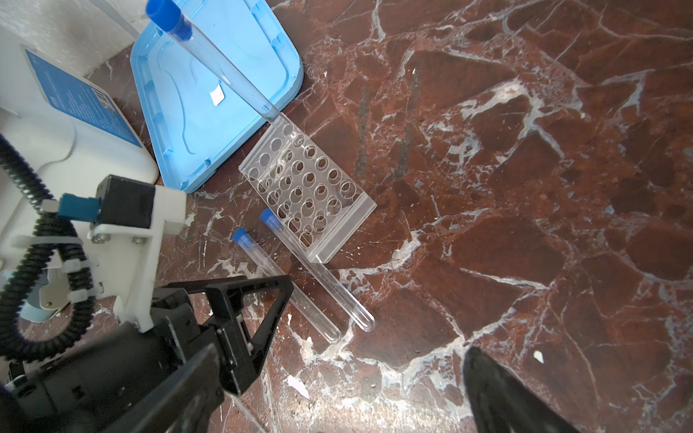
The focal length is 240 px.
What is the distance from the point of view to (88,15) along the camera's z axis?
0.467 meters

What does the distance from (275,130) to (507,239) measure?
0.770 ft

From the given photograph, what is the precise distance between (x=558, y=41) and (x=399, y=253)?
211 millimetres

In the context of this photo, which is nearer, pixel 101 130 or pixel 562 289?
pixel 562 289

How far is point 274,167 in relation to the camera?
28.9cm

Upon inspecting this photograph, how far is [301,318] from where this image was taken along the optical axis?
0.248 meters

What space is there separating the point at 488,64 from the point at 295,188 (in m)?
0.215

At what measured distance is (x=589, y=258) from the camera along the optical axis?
0.172m

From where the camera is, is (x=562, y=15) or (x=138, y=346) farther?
(x=562, y=15)

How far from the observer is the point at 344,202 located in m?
0.248

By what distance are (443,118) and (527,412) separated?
218mm

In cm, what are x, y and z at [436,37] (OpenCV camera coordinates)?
(9.9, -16.9, 24.3)

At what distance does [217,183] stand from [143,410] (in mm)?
298

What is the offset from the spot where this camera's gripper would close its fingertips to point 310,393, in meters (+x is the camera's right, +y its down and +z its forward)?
(-0.024, 0.105, 0.137)

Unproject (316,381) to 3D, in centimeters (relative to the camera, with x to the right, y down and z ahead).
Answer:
(-1.9, 14.5, 23.1)

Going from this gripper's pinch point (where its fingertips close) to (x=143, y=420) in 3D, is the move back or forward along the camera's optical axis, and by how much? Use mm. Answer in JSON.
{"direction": "back", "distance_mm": 32}

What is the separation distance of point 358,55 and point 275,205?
0.608 feet

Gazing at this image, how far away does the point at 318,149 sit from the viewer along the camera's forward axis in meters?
0.270

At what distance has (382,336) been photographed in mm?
216

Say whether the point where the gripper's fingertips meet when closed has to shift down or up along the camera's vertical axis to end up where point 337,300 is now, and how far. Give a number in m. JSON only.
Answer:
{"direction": "down", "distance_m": 0.023}

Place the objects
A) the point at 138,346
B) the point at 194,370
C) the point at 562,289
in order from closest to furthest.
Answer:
the point at 194,370 < the point at 138,346 < the point at 562,289

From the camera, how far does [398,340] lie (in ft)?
0.690

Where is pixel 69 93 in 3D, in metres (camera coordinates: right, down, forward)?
(-0.377, -0.165, 0.343)

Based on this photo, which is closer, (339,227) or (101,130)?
(339,227)

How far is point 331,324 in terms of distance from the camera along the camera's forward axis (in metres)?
0.235

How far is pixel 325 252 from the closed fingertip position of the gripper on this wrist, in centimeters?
13.0

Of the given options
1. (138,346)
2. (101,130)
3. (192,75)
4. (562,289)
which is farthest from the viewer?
(192,75)
